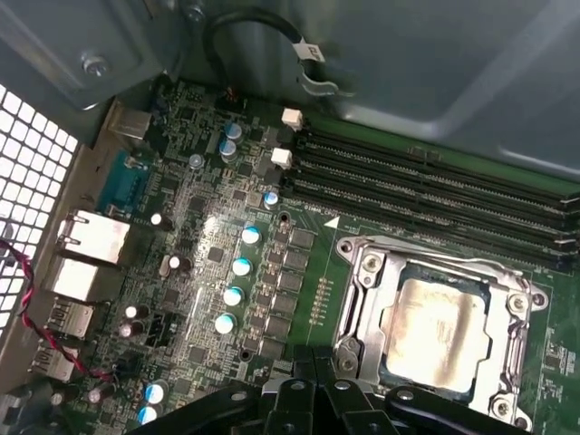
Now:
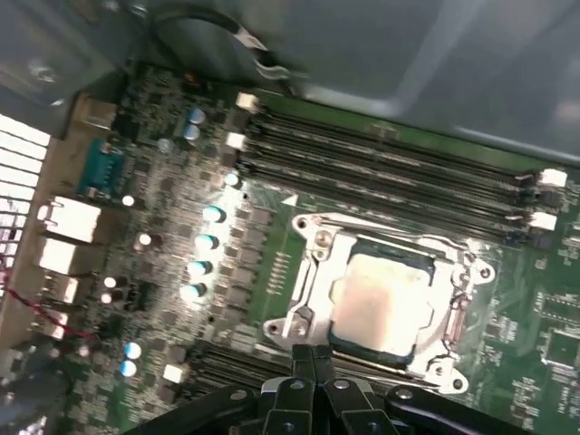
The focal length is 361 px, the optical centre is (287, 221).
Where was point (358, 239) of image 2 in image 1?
[407, 263]
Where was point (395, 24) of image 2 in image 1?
[476, 34]
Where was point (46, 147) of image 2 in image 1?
[72, 154]
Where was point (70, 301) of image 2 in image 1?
[82, 334]
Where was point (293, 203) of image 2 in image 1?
[335, 225]
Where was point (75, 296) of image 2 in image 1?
[88, 328]
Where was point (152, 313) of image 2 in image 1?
[176, 348]
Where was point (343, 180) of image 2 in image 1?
[387, 202]
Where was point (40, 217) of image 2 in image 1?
[59, 233]
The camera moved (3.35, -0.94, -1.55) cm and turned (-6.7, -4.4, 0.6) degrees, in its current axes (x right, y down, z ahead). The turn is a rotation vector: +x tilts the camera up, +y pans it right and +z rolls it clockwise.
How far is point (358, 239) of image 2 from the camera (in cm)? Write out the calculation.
In image 1: (407, 263)
Lens distortion: small
Without the rotation = (407, 263) rotated by (6.7, 4.4, -0.6) degrees = (438, 220)
Parallax in x = 438 - 358 = 80 px
Pixels from centre = 438 - 287 = 151 px
Depth = (focal length * move right - pixels from centre * move ahead) / parallax = (361 * 3.35 - 151 * (-1.55)) / 80 = (1209.35 - (-234.05)) / 80 = 1443.4 / 80 = 18.0 cm
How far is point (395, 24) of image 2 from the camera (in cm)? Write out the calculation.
In image 1: (476, 34)
Lens distortion: small
Without the rotation = (476, 34) rotated by (6.7, 4.4, -0.6) degrees = (526, -36)
Parallax in x = 526 - 395 = 131 px
Pixels from centre = 526 - 287 = 239 px
Depth = (focal length * move right - pixels from centre * move ahead) / parallax = (361 * 3.35 - 239 * (-1.55)) / 131 = (1209.35 - (-370.45)) / 131 = 1579.8 / 131 = 12.1 cm
